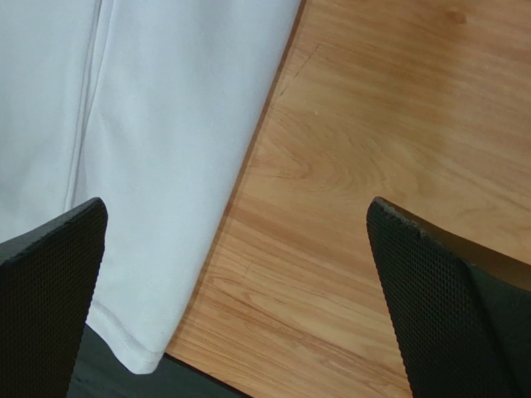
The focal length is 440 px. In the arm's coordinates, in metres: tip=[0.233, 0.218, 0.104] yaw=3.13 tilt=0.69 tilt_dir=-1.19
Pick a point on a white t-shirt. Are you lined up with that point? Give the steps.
White t-shirt: pixel (118, 11)
Where the gripper would land if it went straight down: (293, 143)
Error right in the image ≈ -0.100 m
Error up in the image ≈ 0.070 m
Image right, in the arm's axes = (cos(yaw), sin(yaw)) = (cos(3.13), sin(3.13)) = (-1.000, 0.012)
Image up, in the arm's axes = (-sin(yaw), cos(yaw)) = (-0.012, -1.000)
Move = error right × image right + error up × image up = -0.100 × (-1.000, 0.012) + 0.070 × (-0.012, -1.000) = (0.099, -0.071) m
New position = tip + move = (0.233, 0.218) + (0.099, -0.071) = (0.332, 0.147) m
Distance to move = √(0.099² + (-0.071)²) = 0.122 m
Lined up (within 0.02 m)? 0.122 ≥ 0.02, so no
